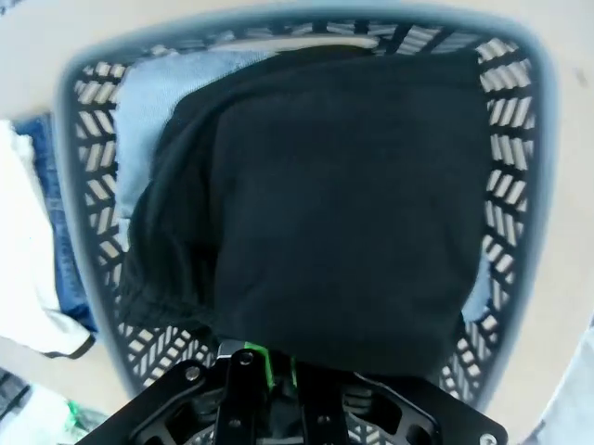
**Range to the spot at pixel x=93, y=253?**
0.159 m

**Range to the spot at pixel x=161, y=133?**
0.142 m

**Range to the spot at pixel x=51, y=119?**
0.244 m

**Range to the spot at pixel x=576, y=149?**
0.205 m

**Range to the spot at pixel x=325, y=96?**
0.118 m

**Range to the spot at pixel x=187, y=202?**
0.134 m

